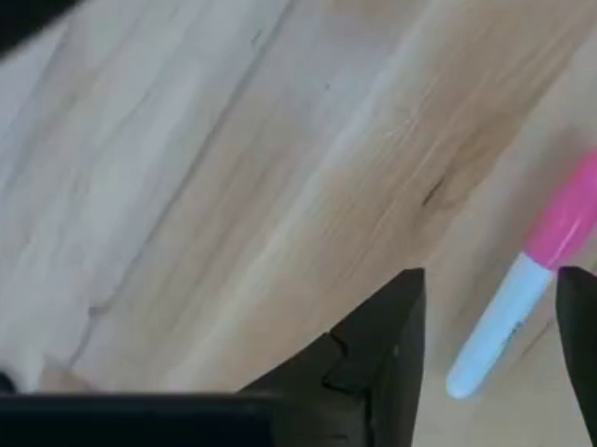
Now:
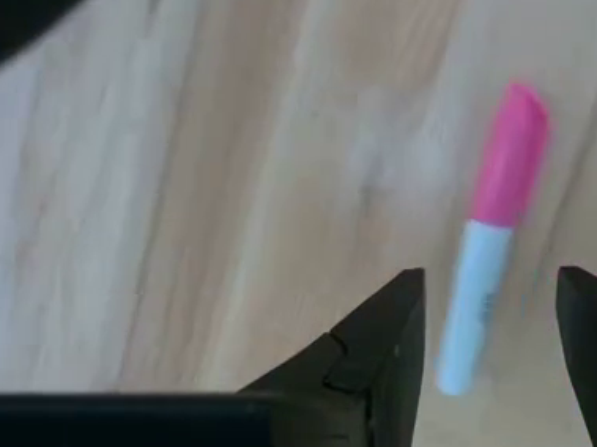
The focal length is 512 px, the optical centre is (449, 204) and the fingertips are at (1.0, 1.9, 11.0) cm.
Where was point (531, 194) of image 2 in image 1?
[579, 250]
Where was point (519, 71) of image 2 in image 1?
out of view
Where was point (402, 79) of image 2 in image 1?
[496, 104]
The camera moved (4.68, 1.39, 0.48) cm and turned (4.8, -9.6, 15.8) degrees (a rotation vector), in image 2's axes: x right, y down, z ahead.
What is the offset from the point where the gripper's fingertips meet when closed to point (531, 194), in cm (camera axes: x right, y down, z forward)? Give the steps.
In image 1: (579, 250)
Lens distortion: small
Corrected for the turn = (579, 250) rotated by (-4.8, 9.6, -15.8) degrees = (690, 245)
Shift in x = 690 − 531 = 159 px
Pixels from centre = 690 − 449 = 241 px
Depth = (focal length × move right − pixels from centre × move ahead) ÷ shift = (512 × 4.68 − 241 × 0.48) ÷ 159 = (2396.16 − 115.68) ÷ 159 = 2280.48 ÷ 159 = 14.3 cm
Right of the camera = (x − centre x) × depth ÷ focal length = (531 − 449) × 14.3 ÷ 512 = 2.3 cm
Down from the camera = (y − centre y) × depth ÷ focal length = (194 − 204) × 14.3 ÷ 512 = -0.3 cm
Offset = (right, down, depth) − fingertips = (2.3, -0.3, 14.3) − (1.0, 1.9, 11.0) = (1.3, -2.2, 3.3) cm
Is that point where the fingertips would close? no
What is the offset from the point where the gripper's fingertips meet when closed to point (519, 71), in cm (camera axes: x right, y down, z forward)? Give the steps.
In image 1: out of view, so can't triangulate
Depth ≈ 14.1 cm
Right of the camera = (x − centre x) × depth ÷ focal length = (519 − 449) × 14.1 ÷ 512 = 1.9 cm
Down from the camera = (y − centre y) × depth ÷ focal length = (71 − 204) × 14.1 ÷ 512 = -3.7 cm
Offset = (right, down, depth) − fingertips = (1.9, -3.7, 14.1) − (1.0, 1.9, 11.0) = (0.9, -5.6, 3.1) cm
Is that point where the fingertips would close? no
